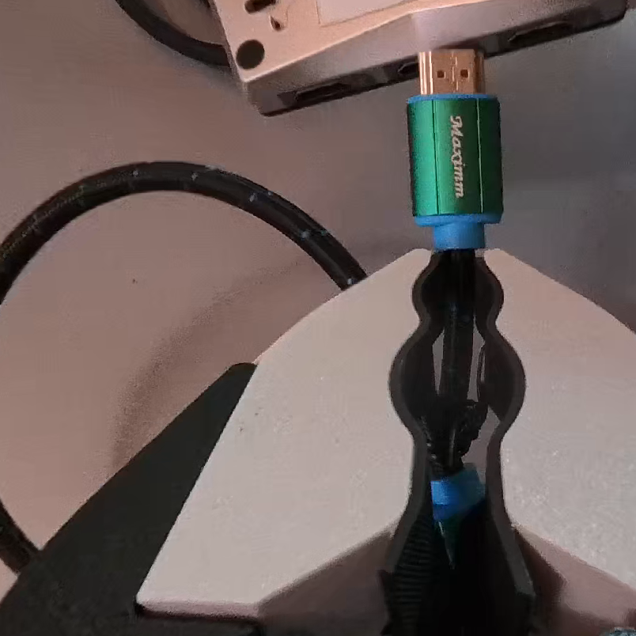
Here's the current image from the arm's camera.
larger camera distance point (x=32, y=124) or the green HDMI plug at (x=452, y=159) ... point (x=32, y=124)
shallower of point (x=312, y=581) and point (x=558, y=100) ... point (x=312, y=581)
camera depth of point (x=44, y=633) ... 69 mm
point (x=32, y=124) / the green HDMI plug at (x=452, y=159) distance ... 176 mm
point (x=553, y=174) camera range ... 218 mm
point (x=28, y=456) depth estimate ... 216 mm
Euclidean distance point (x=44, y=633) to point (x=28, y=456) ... 157 mm
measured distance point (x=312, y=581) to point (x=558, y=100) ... 214 mm
